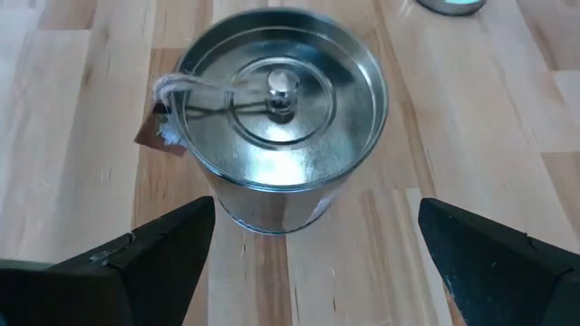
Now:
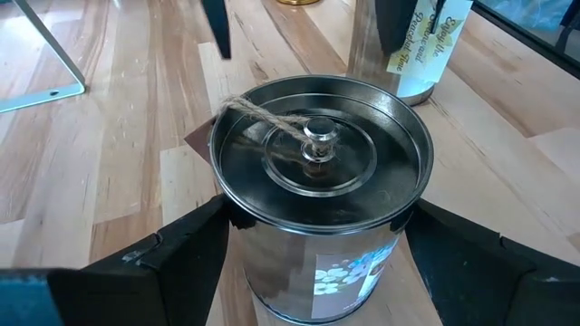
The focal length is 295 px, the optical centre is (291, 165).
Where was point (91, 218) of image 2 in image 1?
[146, 44]
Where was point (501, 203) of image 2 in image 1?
[500, 116]
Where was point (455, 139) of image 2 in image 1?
[484, 55]
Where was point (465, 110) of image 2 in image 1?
[504, 32]
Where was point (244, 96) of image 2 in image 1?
moved
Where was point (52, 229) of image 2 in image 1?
[112, 45]
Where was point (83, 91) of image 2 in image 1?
out of view
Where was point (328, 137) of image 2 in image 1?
moved
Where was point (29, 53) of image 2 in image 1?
out of view
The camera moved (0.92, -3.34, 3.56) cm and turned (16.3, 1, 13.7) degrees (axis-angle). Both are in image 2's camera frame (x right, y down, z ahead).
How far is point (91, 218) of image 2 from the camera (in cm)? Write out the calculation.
In image 1: (146, 44)
Lens distortion: small
Without the rotation = (146, 44) rotated by (-16.3, -1, -13.7) degrees = (134, 168)
Disparity in y = 168 − 218 = -50 px
Pixels from centre = 168 − 165 = 3 px
Depth = (focal length × move down − pixels from centre × move ahead) ÷ disparity = (295 × (-3.34) − 3 × 3.56) ÷ (-50) = (-985.3 − 10.68) ÷ (-50) = -995.98 ÷ (-50) = 19.9 cm
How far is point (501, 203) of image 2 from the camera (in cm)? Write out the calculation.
In image 1: (500, 116)
Lens distortion: small
Without the rotation = (500, 116) rotated by (-16.3, -1, -13.7) degrees = (480, 154)
Disparity in y = 154 − 203 = -49 px
Pixels from centre = 154 − 165 = -11 px
Depth = (focal length × move down − pixels from centre × move ahead) ÷ disparity = (295 × (-3.34) − (-11) × 3.56) ÷ (-49) = (-985.3 − (-39.16)) ÷ (-49) = -946.14 ÷ (-49) = 19.3 cm
